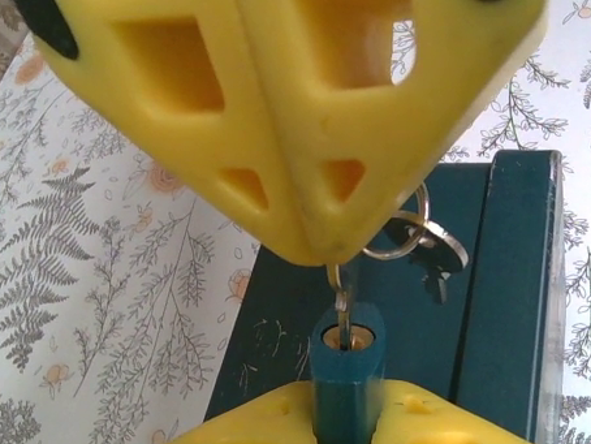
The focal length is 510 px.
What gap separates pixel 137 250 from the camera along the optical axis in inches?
13.58

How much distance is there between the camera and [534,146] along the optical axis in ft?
0.865

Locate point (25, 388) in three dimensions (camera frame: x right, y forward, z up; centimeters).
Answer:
(-16.8, 32.6, -10.4)

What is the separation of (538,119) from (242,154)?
261mm

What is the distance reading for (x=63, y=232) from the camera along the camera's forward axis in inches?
15.18

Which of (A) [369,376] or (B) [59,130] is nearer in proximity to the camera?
(A) [369,376]

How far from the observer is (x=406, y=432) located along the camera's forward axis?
7.1 cm

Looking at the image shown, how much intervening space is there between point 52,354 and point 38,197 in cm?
14.6

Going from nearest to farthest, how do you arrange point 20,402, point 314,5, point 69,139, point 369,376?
point 314,5 → point 369,376 → point 20,402 → point 69,139

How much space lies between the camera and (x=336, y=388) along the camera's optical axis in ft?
0.225

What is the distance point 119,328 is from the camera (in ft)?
1.046

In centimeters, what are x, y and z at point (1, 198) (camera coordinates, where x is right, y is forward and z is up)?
(-24.5, 44.0, 2.0)

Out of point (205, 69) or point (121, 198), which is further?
point (121, 198)

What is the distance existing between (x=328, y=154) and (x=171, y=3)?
0.021 meters

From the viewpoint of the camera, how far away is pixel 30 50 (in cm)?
55.7

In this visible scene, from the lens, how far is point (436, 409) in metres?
0.077

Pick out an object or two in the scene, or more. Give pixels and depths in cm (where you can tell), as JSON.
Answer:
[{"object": "key ring", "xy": [417, 237]}, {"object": "small blue-teal padlock", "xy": [349, 361], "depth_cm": 7.0}]

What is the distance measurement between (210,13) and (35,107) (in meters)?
0.511
